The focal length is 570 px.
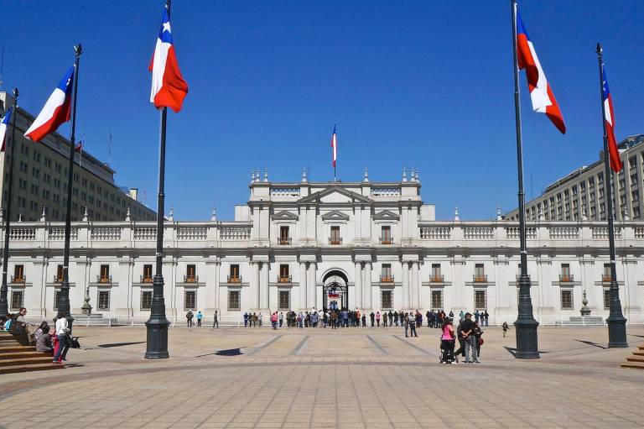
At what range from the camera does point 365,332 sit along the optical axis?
1662 inches

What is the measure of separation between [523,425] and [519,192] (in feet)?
42.3

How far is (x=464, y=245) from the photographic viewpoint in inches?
2239

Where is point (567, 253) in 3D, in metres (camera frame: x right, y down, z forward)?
(24.25, 3.83, 55.56)

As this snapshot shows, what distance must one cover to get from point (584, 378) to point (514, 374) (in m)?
1.70

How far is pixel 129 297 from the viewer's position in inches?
2222

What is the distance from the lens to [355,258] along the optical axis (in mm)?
57385

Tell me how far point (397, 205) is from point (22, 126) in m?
51.2

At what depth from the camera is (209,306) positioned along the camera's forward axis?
186ft

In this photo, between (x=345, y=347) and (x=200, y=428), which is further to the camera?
(x=345, y=347)

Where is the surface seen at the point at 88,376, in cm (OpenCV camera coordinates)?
(-606, 420, 1461)

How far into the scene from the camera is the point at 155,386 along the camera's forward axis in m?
12.5

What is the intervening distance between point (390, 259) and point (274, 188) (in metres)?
14.2

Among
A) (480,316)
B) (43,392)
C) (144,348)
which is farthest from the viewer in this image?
(480,316)

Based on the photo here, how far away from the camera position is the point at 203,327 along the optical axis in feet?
160

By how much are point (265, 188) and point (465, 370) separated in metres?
44.7

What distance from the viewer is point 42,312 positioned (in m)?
56.0

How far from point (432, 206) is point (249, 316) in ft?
72.9

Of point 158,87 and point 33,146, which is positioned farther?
point 33,146

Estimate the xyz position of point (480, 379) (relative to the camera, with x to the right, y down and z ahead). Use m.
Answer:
(3.97, 4.11, 13.97)

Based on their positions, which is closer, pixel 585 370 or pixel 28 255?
pixel 585 370

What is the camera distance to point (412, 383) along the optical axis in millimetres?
13291

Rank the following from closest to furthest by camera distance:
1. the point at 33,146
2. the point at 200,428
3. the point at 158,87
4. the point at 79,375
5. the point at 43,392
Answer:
the point at 200,428
the point at 43,392
the point at 79,375
the point at 158,87
the point at 33,146
